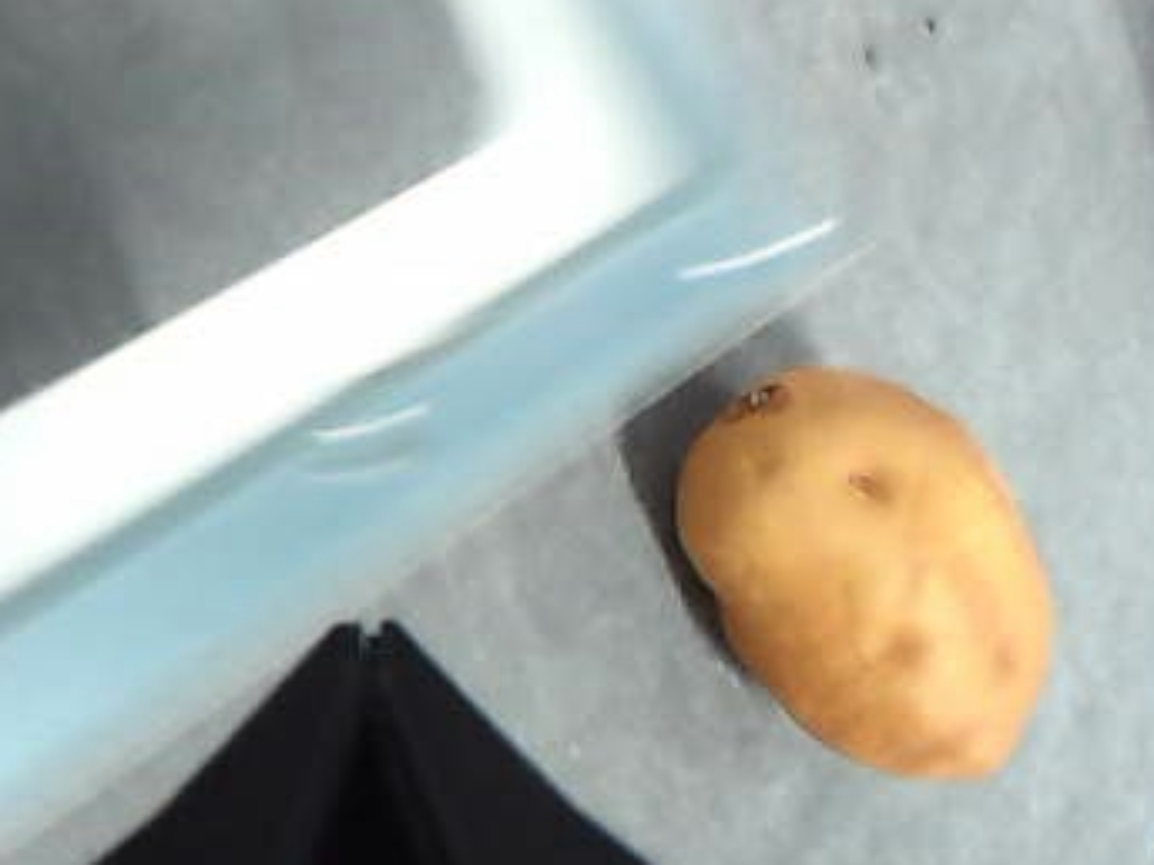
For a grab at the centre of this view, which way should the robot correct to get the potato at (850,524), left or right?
Right

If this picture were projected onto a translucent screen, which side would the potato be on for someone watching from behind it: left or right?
Left

